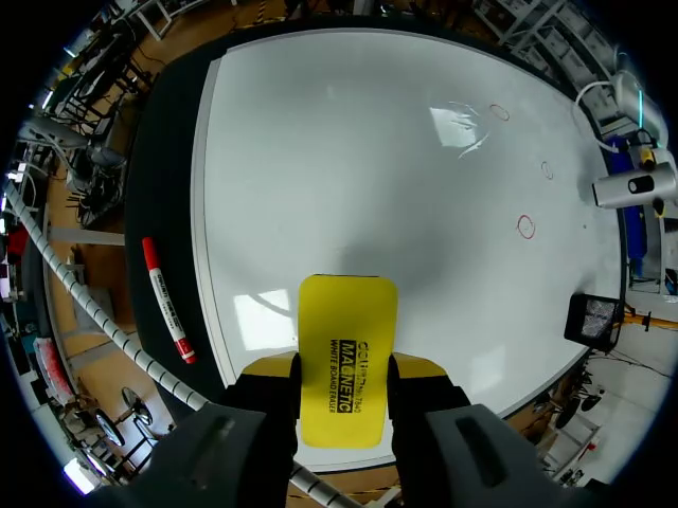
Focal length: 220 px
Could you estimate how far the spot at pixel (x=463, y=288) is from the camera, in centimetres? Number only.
19.4

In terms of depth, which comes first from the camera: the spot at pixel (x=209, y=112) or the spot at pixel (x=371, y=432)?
spot at pixel (x=371, y=432)

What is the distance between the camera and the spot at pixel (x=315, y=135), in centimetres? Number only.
18.6

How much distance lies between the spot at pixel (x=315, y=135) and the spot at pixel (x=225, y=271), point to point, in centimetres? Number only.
15.0

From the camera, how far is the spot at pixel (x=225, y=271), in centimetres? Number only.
18.2

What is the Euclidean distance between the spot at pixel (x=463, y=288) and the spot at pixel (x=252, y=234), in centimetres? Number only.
20.2

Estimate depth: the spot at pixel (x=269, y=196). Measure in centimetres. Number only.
18.4

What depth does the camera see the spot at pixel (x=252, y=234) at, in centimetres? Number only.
18.3

